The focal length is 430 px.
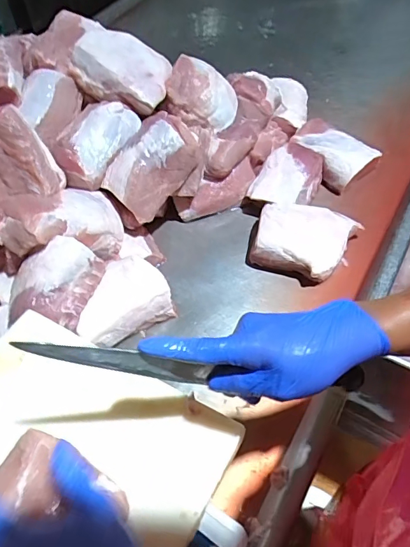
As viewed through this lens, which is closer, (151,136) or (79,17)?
(151,136)

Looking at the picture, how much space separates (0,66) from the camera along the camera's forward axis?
27.70 inches

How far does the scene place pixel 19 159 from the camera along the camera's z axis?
26.22 inches

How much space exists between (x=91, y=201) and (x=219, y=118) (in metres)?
0.289

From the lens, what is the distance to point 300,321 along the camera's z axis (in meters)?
0.360

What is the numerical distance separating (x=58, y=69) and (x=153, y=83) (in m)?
0.177

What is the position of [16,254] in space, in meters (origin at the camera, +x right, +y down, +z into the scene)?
(-0.294, -0.030, 0.675)

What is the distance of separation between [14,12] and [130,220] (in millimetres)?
2042

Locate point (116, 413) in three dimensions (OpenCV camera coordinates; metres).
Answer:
(-0.092, 0.145, 0.449)

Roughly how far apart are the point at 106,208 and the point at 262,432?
43.3cm

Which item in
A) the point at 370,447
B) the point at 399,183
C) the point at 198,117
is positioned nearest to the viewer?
the point at 198,117

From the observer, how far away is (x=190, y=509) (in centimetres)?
39.1

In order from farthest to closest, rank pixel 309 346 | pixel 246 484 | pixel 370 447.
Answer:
pixel 370 447, pixel 246 484, pixel 309 346

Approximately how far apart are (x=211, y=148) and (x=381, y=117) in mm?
486

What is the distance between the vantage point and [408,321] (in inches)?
13.77

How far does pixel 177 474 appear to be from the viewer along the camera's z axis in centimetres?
41.3

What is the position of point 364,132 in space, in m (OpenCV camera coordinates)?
(0.384, -0.338, 1.042)

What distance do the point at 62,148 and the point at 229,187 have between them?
1.027 feet

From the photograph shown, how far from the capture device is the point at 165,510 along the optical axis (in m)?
0.393

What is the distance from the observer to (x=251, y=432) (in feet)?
1.950

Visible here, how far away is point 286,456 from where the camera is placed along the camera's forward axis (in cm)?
56.5

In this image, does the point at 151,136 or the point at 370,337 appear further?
the point at 151,136
